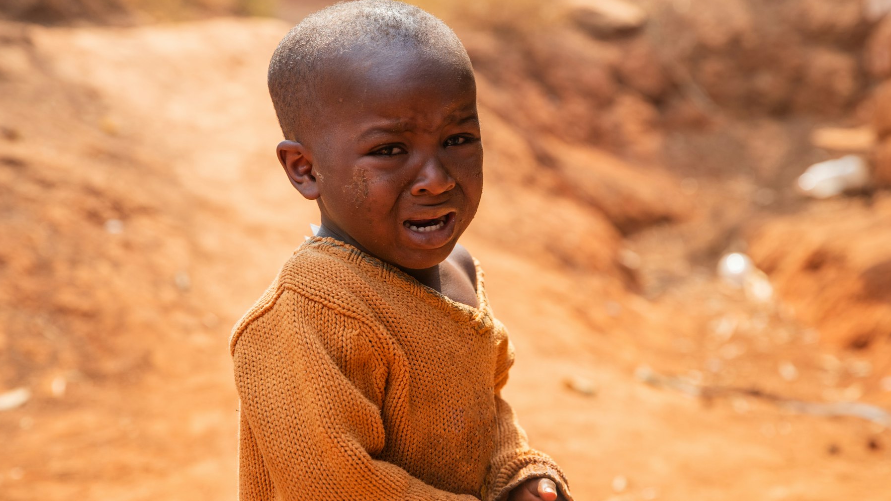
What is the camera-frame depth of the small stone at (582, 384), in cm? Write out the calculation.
Opposite edges: (562, 379), (597, 391)
Actual size across the line of sight ≈ 17.9 cm
Apparent size = √((597 - 562)² + (391 - 379)²) = 37 px
Focal length ≈ 790 px
Depth = focal length · actual size / apparent size = 790 · 17.9 / 37 = 382.2 cm
